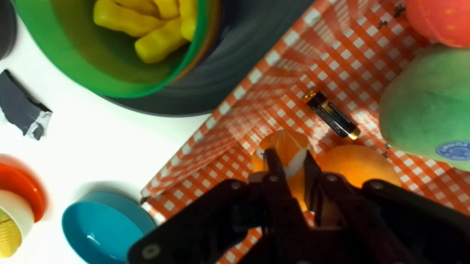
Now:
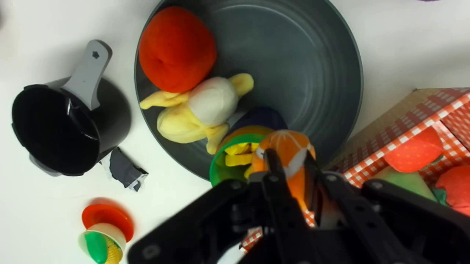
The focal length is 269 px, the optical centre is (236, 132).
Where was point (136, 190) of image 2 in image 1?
[36, 137]
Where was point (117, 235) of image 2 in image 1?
[13, 206]
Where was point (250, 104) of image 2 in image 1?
out of view
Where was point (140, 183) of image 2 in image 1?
[42, 128]
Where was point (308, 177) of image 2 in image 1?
on the gripper
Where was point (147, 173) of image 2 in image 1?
[49, 112]
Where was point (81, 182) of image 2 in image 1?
out of view
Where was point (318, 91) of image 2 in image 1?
out of view
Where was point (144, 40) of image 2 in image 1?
out of view
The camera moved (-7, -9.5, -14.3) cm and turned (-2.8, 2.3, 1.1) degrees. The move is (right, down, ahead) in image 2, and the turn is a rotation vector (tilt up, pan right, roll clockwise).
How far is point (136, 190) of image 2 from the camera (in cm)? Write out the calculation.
Same point in image 1: (36, 137)
Lens distortion: small
Corrected for the turn = (36, 137) rotated by (2.8, -2.3, -1.1) degrees = (19, 128)
Shift in x = 19 − 136 = -117 px
Pixels from centre = 19 − 236 = -217 px
Depth = (focal length × move right − pixels from centre × move ahead) ÷ shift = (269 × (-7) − (-217) × (-14.3)) ÷ (-117) = (-1883 − 3103.1) ÷ (-117) = -4986.1 ÷ (-117) = 42.6 cm
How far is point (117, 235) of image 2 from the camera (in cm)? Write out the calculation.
Same point in image 1: (13, 206)
Lens distortion: small
Corrected for the turn = (13, 206) rotated by (2.8, -2.3, -1.1) degrees = (-1, 199)
Shift in x = -1 − 117 = -118 px
Pixels from centre = -1 − 236 = -237 px
Depth = (focal length × move right − pixels from centre × move ahead) ÷ shift = (269 × (-7) − (-237) × (-14.3)) ÷ (-118) = (-1883 − 3389.1) ÷ (-118) = -5272.1 ÷ (-118) = 44.7 cm
